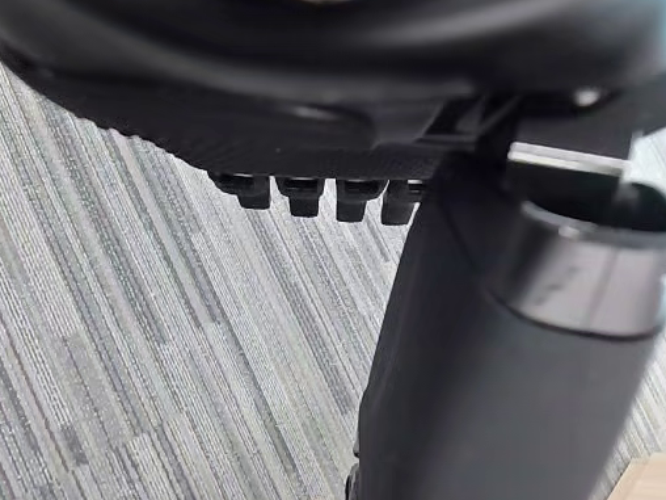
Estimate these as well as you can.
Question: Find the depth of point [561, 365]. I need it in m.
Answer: I'd estimate 0.044 m.

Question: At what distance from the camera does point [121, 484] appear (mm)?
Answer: I'd estimate 451 mm.

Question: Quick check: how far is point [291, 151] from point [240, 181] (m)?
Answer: My estimate is 0.045 m.

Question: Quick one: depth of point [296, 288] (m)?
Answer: The depth is 0.636 m.

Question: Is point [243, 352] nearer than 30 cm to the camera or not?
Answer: Nope

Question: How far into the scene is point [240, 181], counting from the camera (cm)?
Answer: That's 10.9 cm.

